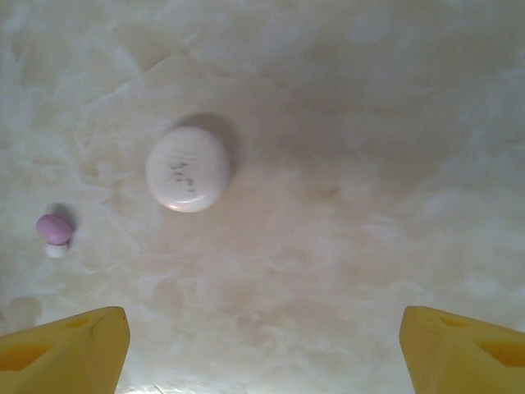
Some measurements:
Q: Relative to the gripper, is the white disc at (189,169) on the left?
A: yes
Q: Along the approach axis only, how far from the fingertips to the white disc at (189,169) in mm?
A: 105 millimetres
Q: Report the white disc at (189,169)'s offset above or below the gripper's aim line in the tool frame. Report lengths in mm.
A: up by 8 millimetres
